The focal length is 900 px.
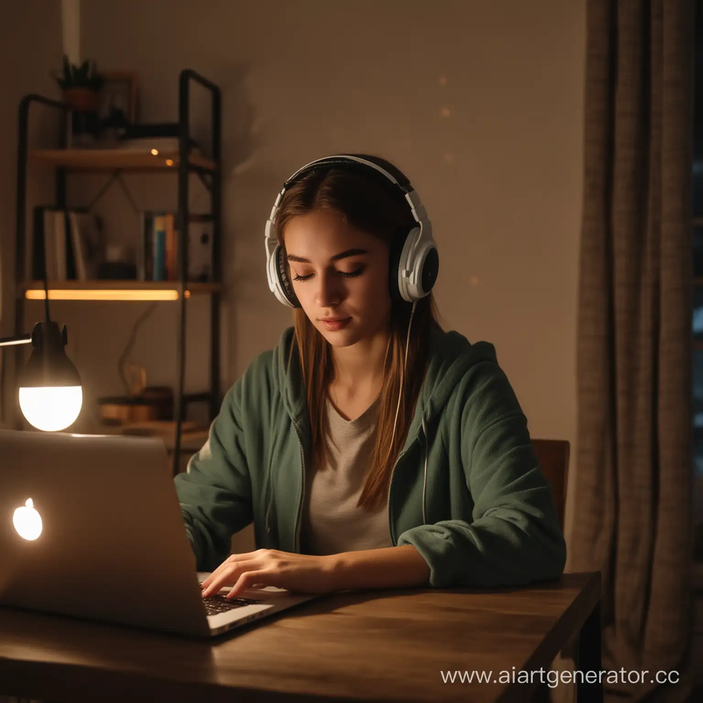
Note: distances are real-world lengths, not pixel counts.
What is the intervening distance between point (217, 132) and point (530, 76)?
1058 mm

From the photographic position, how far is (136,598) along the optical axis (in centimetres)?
89

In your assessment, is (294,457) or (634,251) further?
(634,251)

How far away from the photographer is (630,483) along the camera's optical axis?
2.59m

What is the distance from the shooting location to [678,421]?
2.52m

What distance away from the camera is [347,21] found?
9.78ft

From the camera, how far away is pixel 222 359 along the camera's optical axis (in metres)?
3.13

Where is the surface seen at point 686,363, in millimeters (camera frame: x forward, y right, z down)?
(2529, 936, 33)

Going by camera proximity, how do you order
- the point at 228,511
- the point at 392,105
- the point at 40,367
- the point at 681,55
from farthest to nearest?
the point at 392,105 > the point at 681,55 > the point at 228,511 > the point at 40,367

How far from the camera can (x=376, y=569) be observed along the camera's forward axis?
1059 millimetres

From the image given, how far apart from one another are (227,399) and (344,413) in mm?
207

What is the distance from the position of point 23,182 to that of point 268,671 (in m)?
2.54

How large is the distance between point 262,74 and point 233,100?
13cm

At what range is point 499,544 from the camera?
1.10m

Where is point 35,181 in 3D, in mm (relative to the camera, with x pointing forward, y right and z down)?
(3143, -1098, -591)

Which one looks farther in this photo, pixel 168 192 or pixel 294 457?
pixel 168 192

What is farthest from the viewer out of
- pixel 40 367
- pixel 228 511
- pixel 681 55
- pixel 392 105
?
pixel 392 105

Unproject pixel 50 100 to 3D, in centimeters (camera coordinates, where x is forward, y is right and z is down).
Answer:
(309, -103, -86)

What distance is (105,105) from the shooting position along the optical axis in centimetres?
315

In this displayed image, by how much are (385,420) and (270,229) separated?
348 millimetres

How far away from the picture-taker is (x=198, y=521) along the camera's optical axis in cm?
132

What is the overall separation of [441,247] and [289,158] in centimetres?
61

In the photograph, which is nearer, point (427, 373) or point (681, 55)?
point (427, 373)
